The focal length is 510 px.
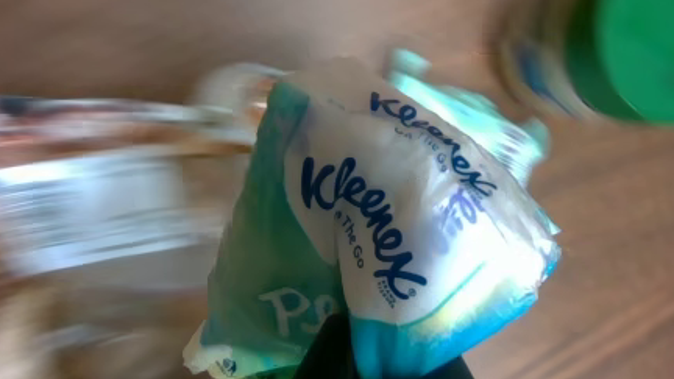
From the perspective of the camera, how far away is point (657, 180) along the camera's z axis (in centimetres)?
26.2

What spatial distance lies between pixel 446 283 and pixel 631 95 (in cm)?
13.3

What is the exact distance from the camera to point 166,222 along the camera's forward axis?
0.187 metres

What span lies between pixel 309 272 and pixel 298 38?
0.160 m

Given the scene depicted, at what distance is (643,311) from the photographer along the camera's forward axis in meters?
0.276

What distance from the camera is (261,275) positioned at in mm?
98

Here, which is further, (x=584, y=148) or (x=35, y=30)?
(x=584, y=148)

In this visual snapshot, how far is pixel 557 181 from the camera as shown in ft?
0.836

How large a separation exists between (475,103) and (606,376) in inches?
7.16

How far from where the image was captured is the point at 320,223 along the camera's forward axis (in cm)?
8.3

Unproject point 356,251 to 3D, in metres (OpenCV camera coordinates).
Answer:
(0.003, 0.009, 0.074)

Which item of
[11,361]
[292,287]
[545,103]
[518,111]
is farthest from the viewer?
[518,111]

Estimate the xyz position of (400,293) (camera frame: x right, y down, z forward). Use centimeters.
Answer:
(0.9, 1.4, 6.9)

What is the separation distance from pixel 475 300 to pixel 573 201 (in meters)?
0.216

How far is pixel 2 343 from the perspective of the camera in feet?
0.656

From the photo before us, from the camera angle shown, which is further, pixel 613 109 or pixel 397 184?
pixel 613 109

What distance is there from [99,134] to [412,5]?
0.142 m

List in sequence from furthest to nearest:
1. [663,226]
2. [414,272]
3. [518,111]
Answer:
[663,226], [518,111], [414,272]

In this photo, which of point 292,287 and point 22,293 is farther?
point 22,293

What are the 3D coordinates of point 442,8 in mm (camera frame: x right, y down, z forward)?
(50, -85, 231)

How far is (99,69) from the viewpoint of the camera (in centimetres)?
22.0

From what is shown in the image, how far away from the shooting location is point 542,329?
0.886ft

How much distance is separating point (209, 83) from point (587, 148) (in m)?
0.190
